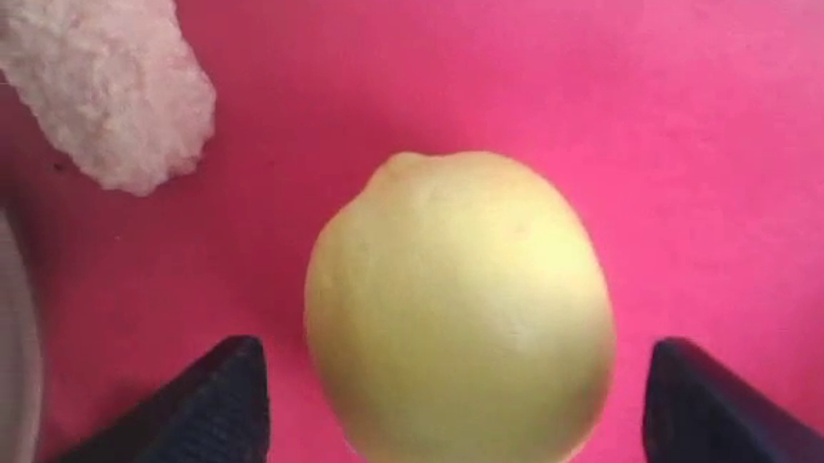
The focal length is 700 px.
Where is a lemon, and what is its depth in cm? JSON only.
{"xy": [457, 306], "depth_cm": 10.8}
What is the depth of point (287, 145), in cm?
15.9
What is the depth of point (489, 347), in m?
0.108
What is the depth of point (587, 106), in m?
0.151
